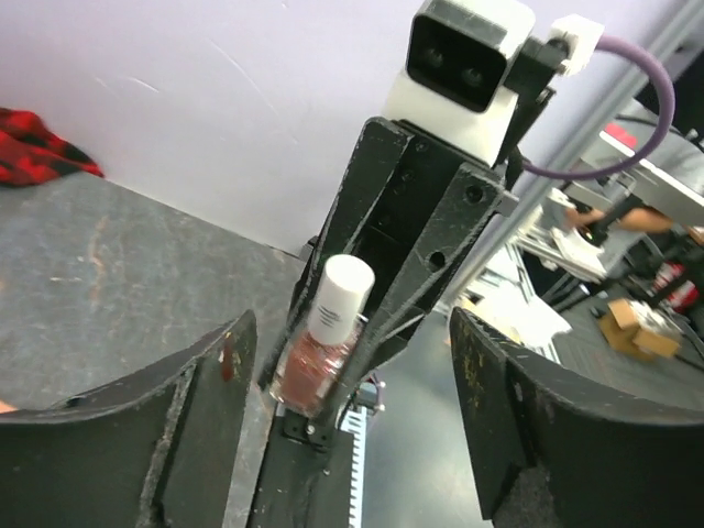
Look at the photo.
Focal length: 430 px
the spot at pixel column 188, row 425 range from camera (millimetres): 92
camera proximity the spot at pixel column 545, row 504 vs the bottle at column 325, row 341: spot at pixel column 545, row 504
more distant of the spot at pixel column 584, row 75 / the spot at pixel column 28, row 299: spot at pixel column 584, row 75
